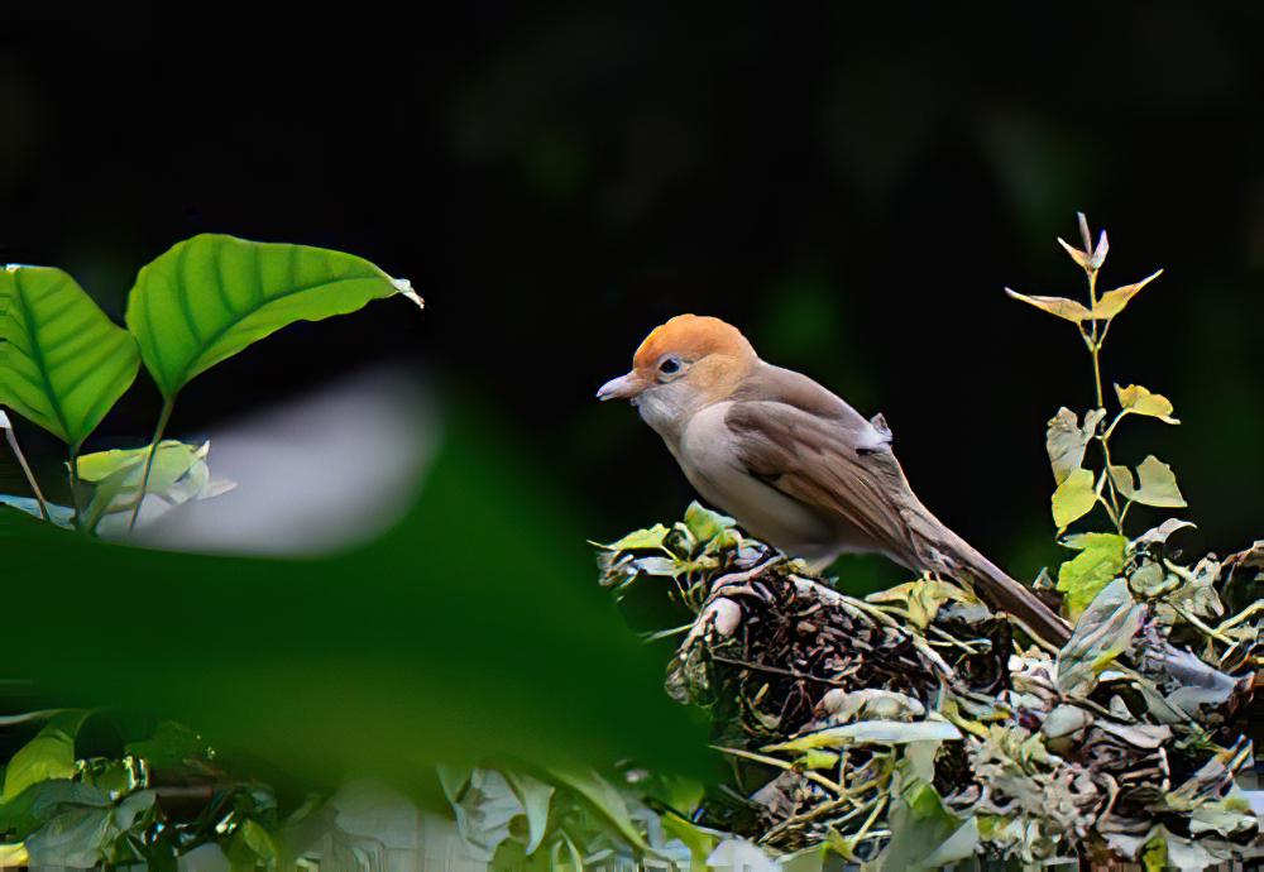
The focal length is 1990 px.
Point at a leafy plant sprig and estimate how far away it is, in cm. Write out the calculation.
Position in the image: (1091, 430)
Endpoints: (1081, 212), (1119, 533)
Span in the image = sqrt((1119 - 1081)^2 + (533 - 212)^2) = 323 px
Physical span: about 8.7 cm
Depth = focal length * physical span / span in the image = 1990 * 8.7 / 323 = 53.6 cm
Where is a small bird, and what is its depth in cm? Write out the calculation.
Position in the image: (798, 463)
Endpoints: (638, 353), (1063, 641)
Span in the image = sqrt((1063 - 638)^2 + (641 - 353)^2) = 513 px
Physical span: about 18.1 cm
Depth = focal length * physical span / span in the image = 1990 * 18.1 / 513 = 70.2 cm
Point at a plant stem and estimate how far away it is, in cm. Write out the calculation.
Position in the image: (1097, 386)
Endpoints: (1090, 269), (1120, 532)
Span in the image = sqrt((1120 - 1090)^2 + (532 - 269)^2) = 265 px
Physical span: about 7.2 cm
Depth = focal length * physical span / span in the image = 1990 * 7.2 / 265 = 54.1 cm
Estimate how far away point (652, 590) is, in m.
0.556
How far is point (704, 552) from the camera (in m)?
0.547
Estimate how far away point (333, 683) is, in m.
0.225
